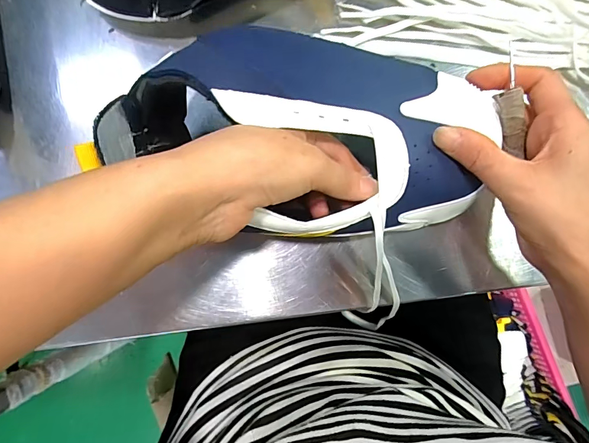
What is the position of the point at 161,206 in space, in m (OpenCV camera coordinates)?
(-0.058, -0.006, 0.165)

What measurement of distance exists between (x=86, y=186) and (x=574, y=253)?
0.813ft

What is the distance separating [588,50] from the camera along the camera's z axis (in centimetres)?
30.1

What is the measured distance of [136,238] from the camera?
16.5 cm

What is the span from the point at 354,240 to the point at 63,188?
212 mm

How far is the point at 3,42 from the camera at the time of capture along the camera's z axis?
0.307 meters

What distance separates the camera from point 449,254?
0.308 metres

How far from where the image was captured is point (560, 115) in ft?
0.703

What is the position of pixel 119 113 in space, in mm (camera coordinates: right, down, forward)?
(-101, -62, 219)

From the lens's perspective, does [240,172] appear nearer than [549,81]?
Yes

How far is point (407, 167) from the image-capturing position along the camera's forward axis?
240 millimetres

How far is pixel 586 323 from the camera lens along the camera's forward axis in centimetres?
23.1

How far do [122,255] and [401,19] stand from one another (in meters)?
0.280

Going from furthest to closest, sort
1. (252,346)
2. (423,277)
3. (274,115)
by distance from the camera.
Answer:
1. (252,346)
2. (423,277)
3. (274,115)

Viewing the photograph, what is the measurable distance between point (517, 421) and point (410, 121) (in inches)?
31.53

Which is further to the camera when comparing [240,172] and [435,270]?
[435,270]

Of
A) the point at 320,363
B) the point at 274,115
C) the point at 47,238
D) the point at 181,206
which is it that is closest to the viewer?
the point at 47,238

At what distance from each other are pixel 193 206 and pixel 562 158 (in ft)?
0.659

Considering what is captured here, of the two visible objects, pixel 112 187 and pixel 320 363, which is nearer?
pixel 112 187

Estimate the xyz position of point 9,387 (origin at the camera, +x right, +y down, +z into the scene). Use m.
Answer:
(-0.403, 0.235, 0.537)

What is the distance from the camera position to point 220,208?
18.6 centimetres

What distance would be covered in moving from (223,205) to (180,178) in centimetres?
2.7

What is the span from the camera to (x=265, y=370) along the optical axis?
353 mm
